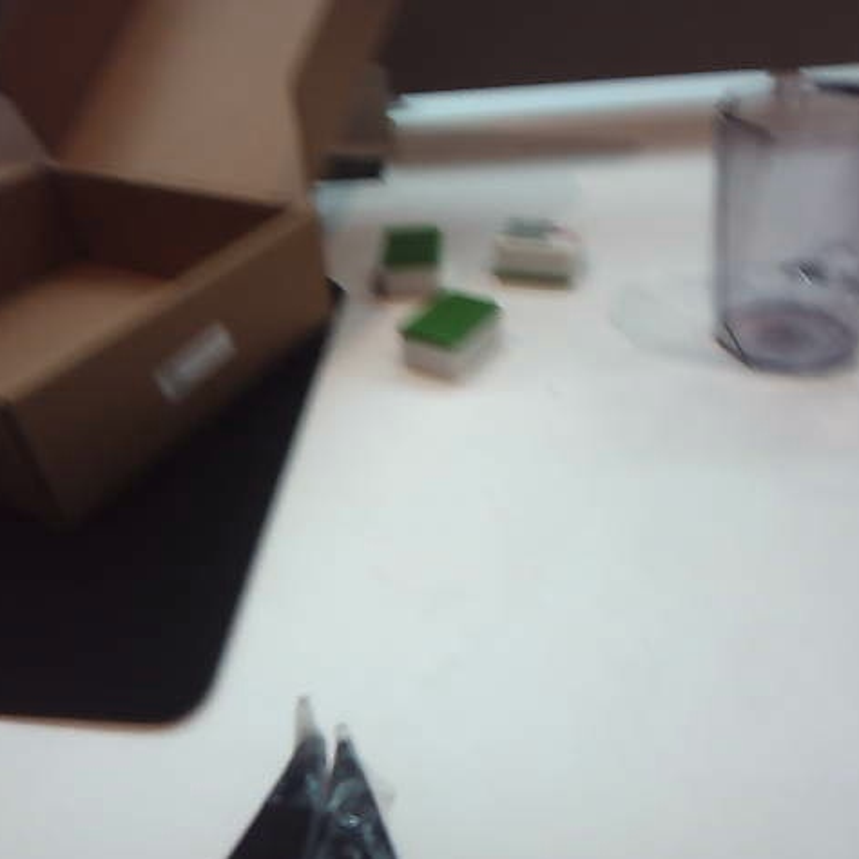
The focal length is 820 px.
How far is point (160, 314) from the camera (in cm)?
32.5
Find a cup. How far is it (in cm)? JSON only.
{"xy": [814, 221], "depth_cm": 32.0}
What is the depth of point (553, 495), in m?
0.31
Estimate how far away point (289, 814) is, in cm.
8.2
